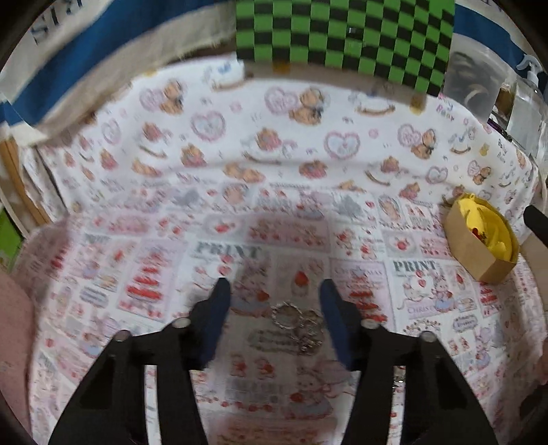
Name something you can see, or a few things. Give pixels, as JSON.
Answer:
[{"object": "checkered box", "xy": [346, 38]}]

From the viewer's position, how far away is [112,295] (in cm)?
14.0

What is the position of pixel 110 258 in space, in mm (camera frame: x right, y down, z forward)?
(-165, 31, 165)

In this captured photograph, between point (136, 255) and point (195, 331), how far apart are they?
0.139 m

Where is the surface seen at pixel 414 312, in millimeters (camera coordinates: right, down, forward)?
(119, 71, 137)

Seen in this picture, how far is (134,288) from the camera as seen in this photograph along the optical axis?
146 mm

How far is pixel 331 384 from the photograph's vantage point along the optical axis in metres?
0.105

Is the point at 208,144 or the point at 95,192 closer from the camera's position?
the point at 208,144

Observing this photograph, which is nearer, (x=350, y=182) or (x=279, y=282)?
(x=279, y=282)

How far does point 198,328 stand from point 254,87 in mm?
183

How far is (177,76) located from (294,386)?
269 mm

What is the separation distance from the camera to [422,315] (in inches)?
5.28

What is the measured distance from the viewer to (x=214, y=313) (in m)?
0.085

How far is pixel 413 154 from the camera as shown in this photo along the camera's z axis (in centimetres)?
18.2

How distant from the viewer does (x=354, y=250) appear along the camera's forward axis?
17.9 cm

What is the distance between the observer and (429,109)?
0.142 m

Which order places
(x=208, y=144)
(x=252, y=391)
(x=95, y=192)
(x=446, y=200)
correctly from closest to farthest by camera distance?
(x=252, y=391) < (x=208, y=144) < (x=446, y=200) < (x=95, y=192)

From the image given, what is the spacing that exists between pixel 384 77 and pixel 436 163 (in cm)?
13.0
